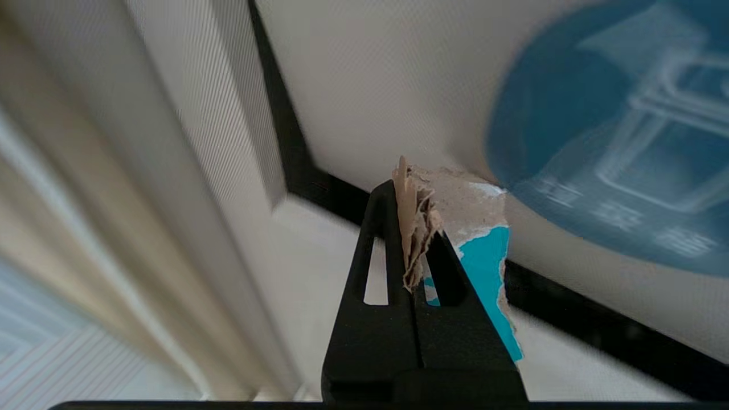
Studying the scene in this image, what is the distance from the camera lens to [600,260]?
0.408 feet

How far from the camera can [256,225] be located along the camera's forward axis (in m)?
0.230

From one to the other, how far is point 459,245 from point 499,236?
0.49 inches

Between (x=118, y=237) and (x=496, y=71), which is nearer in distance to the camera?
(x=496, y=71)

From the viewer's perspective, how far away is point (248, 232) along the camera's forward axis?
0.240m

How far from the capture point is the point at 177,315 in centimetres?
33.4

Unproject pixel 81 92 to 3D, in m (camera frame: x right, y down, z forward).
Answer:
(-0.147, -0.061, 0.189)

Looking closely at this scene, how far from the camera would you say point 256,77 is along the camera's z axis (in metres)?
0.137

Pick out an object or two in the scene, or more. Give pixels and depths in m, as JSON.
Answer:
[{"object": "sticker", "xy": [615, 143], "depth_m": 0.090}]

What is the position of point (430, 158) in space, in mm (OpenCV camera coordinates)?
(22, -17, 125)

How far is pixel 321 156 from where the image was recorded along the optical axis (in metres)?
0.156

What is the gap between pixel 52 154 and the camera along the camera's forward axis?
0.192m

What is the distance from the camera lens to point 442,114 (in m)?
0.109

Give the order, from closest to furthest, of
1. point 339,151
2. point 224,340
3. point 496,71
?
point 496,71 → point 339,151 → point 224,340

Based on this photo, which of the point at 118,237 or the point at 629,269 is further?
the point at 118,237

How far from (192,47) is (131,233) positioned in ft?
0.527

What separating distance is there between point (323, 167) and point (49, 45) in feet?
0.470
